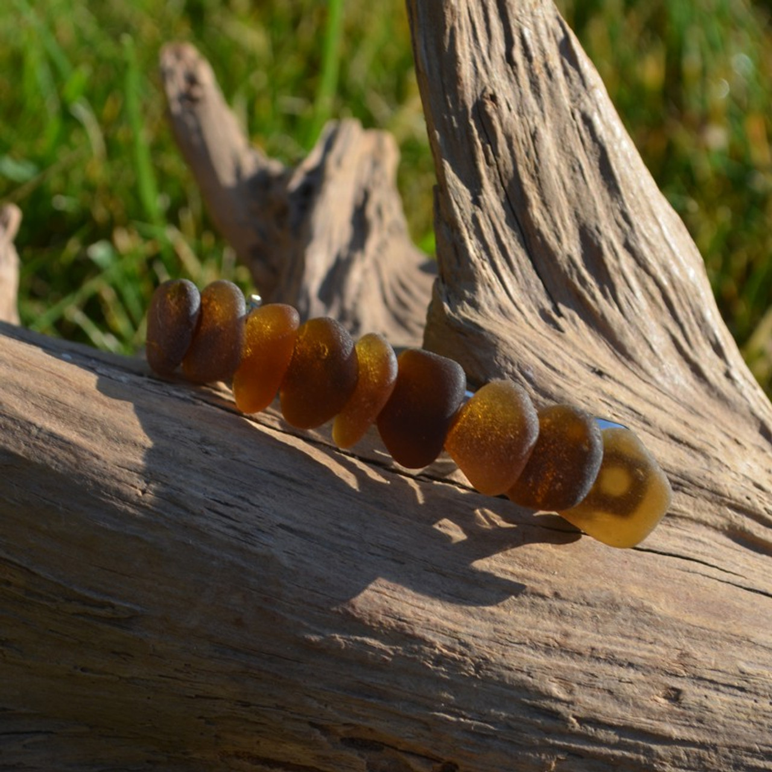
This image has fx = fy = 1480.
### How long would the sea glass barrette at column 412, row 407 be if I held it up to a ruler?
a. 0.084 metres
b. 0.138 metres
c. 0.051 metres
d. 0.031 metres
a. 0.084 metres

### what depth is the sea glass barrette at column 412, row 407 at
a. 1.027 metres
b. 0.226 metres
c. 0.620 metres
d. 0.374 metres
b. 0.226 metres

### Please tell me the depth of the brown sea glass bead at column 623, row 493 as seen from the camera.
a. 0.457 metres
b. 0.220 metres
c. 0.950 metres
b. 0.220 metres

